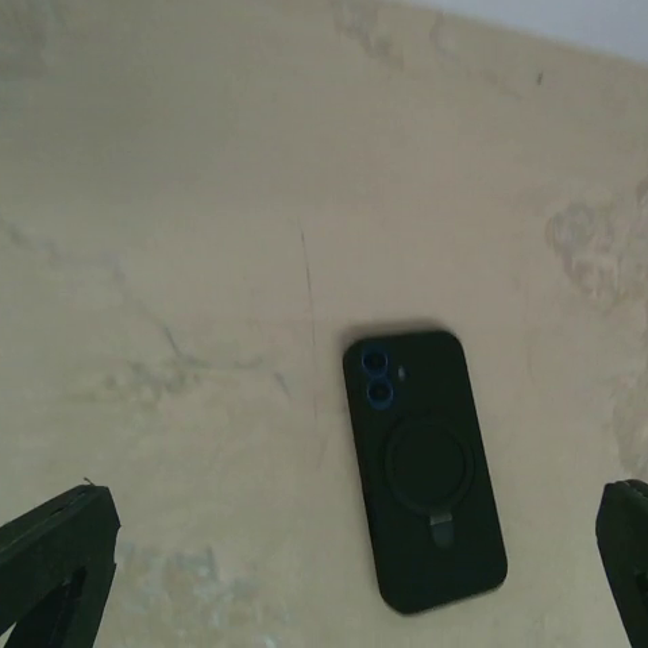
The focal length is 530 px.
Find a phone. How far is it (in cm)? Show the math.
Pixel: (435, 532)
Endpoints: (400, 334), (448, 603)
Apparent span = sqrt((448 - 400)^2 + (603 - 334)^2) = 273 px
Actual span ≈ 14.8 cm
Depth = focal length * actual span / apparent span = 530 * 14.8 / 273 = 28.7 cm
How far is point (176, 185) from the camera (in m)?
0.298
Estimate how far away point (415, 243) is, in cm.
33.9
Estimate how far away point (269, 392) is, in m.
0.287
